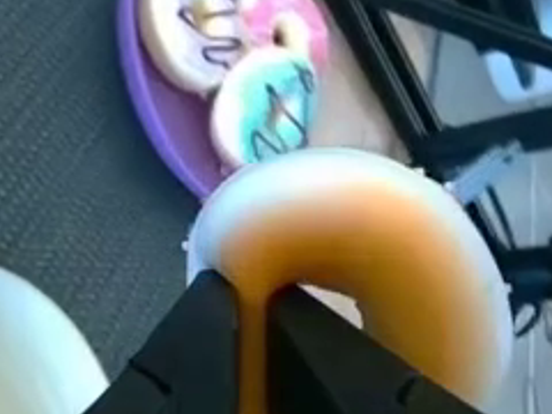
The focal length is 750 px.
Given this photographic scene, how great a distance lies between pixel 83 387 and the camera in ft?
1.096

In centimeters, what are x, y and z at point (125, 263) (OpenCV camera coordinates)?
(-8.7, 3.2, 41.9)

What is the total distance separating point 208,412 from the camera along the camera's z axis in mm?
66

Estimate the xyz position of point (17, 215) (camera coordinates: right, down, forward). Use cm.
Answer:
(-12.9, 0.4, 35.8)

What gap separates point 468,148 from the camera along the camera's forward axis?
80.7 cm

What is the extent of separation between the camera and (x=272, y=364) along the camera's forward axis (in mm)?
94

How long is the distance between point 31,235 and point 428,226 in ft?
0.961

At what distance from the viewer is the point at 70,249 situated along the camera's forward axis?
38.5 cm

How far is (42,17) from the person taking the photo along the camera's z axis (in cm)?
41.5

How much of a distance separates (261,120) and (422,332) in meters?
0.381

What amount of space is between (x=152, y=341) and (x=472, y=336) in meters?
0.048

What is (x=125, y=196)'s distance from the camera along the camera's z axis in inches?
17.14

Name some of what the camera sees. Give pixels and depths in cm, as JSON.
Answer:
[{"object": "orange-iced mini donut", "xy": [369, 270], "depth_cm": 10.7}]

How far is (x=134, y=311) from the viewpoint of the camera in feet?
1.364

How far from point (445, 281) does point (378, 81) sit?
0.707 m
